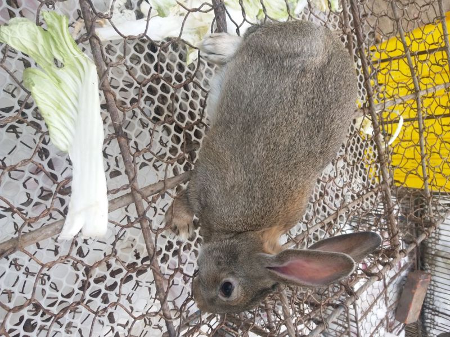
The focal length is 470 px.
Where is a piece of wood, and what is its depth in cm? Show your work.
Pixel: (413, 296)
Edges: (403, 322), (422, 271)
Size in pixels = sqrt((422 - 403)**2 + (322 - 271)**2) = 54 px
Physical size ~ 11.5 cm
Distance from the camera = focal length * physical size / size in pixels = 470 * 11.5 / 54 = 100.1 cm
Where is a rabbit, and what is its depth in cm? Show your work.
Pixel: (269, 164)
Edges: (244, 310), (291, 23)
Size in pixels = sqrt((291 - 244)**2 + (310 - 23)**2) = 291 px
Physical size ~ 37.2 cm
Distance from the camera = focal length * physical size / size in pixels = 470 * 37.2 / 291 = 60.1 cm
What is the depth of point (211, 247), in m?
0.595
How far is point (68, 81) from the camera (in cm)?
46.3
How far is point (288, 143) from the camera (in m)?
0.587
